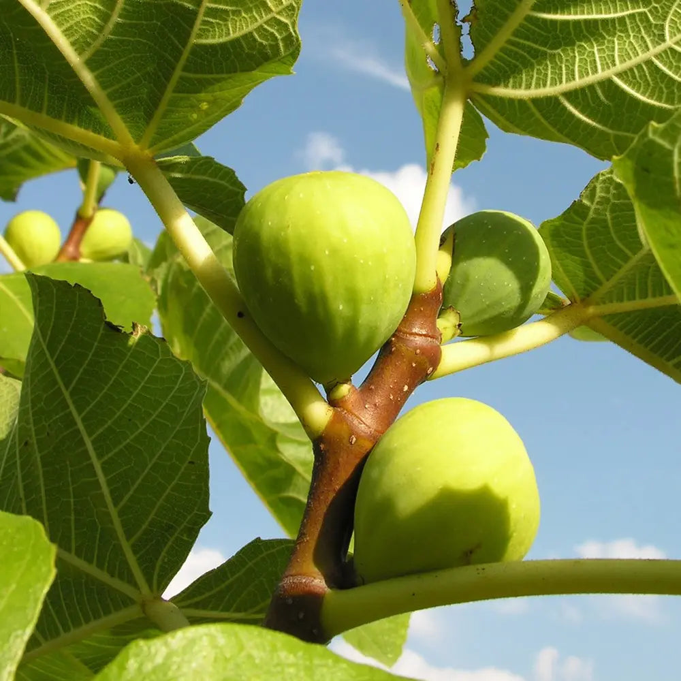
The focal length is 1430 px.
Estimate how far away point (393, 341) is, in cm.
32.6
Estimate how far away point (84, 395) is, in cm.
34.4
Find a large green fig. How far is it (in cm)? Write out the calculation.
Position in the image: (325, 269)
Endpoints: (313, 173), (340, 379)
Apparent size = √((340 − 313)² + (379 − 173)²) = 208 px
Actual size ≈ 4.5 cm
Distance = focal length × actual size / apparent size = 1430 × 4.5 / 208 = 30.9 cm
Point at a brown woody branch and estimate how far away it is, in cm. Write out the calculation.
Position in the image: (346, 468)
Endpoints: (284, 628), (439, 285)
Apparent size = √((439 − 284)² + (628 − 285)²) = 376 px
Actual size ≈ 8.2 cm
Distance = focal length × actual size / apparent size = 1430 × 8.2 / 376 = 31.2 cm
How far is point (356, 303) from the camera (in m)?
0.305
